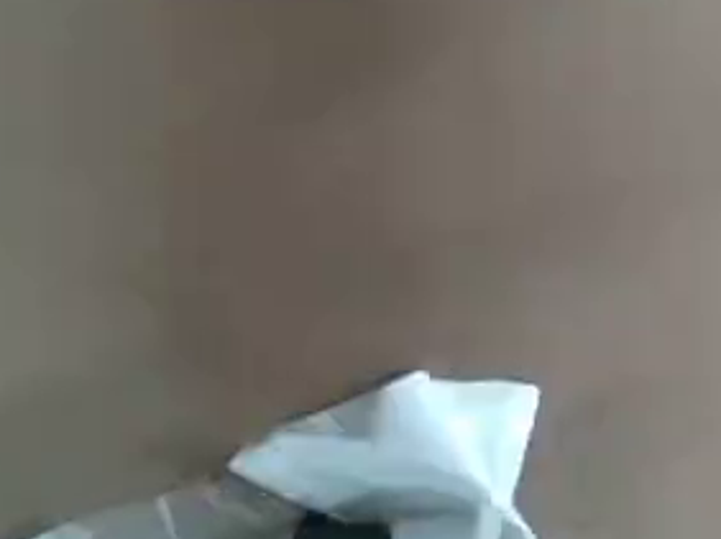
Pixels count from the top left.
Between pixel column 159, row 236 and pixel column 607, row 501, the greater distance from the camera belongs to pixel column 607, row 501.
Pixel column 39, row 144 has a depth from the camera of 13.6 centimetres.
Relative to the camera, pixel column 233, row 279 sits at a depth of 15.0 centimetres.
